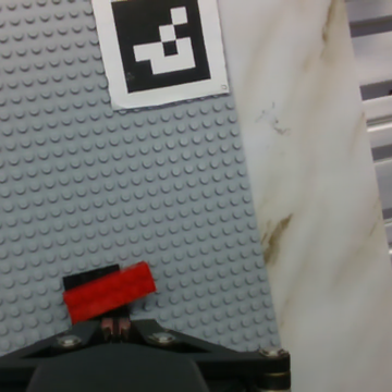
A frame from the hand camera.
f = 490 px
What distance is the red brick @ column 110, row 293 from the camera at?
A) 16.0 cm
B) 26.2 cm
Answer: B)
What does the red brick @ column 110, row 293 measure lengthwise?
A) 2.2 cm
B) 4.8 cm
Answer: B)
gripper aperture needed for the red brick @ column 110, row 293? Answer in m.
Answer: 0.018 m
